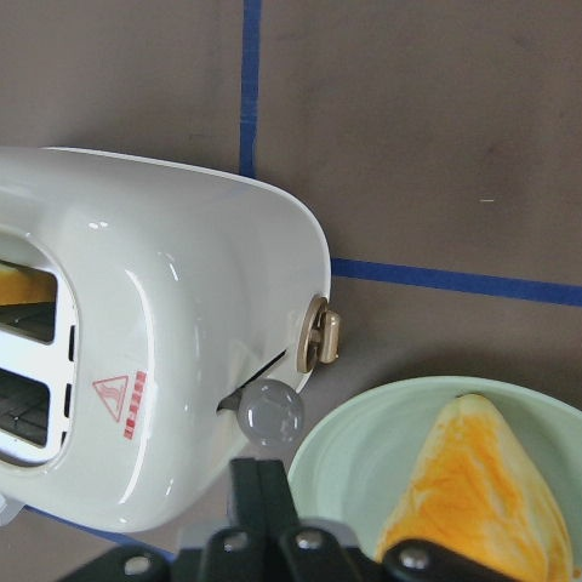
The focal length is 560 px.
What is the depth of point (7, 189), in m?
0.195
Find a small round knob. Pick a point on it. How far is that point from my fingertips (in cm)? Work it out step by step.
Where the fingertips would meet: pixel (257, 497), depth ≈ 16.0 cm
Small round knob: pixel (269, 415), depth ≈ 18.8 cm
Ahead = object depth - fingertip depth = 18.8 - 16.0 = 2.8 cm
Right of the fingertips ≈ 0.6 cm
Down from the fingertips ≈ -1.7 cm
Distance = √(ahead² + right² + down²) = √(2.8² + 0.6² + (-1.7)²) = 3.3 cm
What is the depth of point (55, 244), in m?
0.185
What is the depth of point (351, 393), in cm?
33.2
